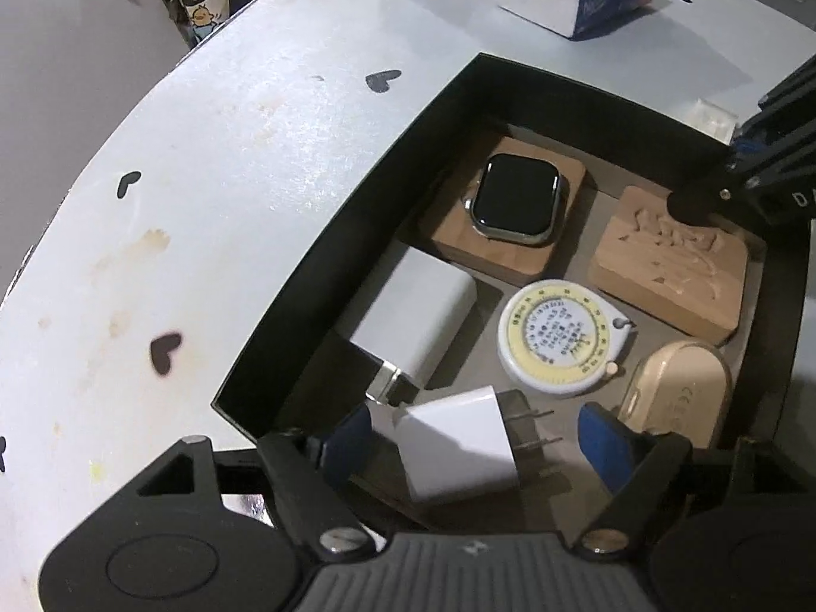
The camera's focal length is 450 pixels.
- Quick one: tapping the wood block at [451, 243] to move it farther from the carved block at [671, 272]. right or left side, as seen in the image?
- Right.
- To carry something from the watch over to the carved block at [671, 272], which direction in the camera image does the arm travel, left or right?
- Right.
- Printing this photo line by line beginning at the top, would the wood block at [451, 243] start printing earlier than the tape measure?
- Yes.
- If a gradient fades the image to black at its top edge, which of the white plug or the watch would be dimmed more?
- The watch.
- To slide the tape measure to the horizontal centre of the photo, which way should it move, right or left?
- Left.
